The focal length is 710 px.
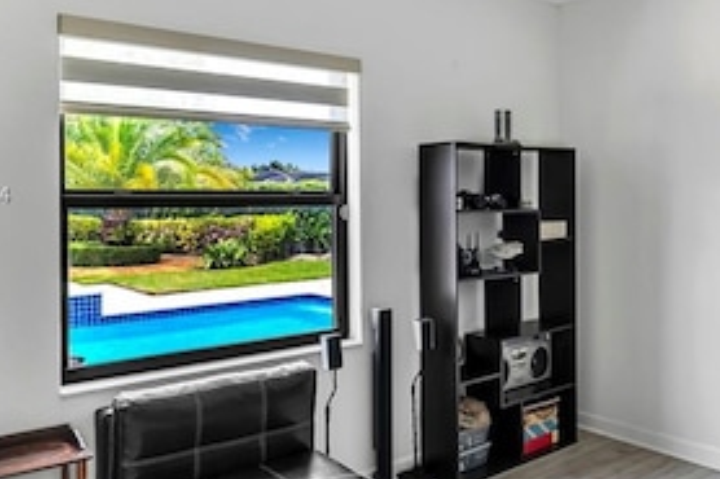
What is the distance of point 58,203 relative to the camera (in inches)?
118

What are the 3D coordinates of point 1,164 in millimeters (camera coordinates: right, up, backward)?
(-1246, 286, -2886)

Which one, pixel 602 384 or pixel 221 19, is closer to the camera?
pixel 221 19

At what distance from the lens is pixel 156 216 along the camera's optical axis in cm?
329

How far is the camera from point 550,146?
433cm

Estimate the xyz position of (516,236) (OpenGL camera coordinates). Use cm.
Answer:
(95, 2, -410)

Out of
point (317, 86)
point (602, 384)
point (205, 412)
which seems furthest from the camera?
point (602, 384)

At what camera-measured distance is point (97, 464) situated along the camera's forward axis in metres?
3.03

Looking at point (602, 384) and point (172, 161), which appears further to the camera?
point (602, 384)

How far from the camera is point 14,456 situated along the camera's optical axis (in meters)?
2.82

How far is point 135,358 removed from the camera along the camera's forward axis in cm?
327

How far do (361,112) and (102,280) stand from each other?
1.40m

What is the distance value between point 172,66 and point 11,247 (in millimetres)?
930

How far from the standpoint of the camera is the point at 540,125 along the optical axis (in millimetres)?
4423

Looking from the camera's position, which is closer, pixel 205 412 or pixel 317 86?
pixel 205 412

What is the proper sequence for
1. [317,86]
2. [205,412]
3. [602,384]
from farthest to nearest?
1. [602,384]
2. [317,86]
3. [205,412]

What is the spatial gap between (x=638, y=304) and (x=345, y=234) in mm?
1798

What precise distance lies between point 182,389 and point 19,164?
1.03 metres

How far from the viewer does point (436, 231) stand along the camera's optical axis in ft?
12.4

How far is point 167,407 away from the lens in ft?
9.54

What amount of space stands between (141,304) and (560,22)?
3016 millimetres

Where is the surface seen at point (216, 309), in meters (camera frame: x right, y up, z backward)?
(-0.60, -0.30, -3.45)

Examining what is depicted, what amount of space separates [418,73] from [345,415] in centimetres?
183
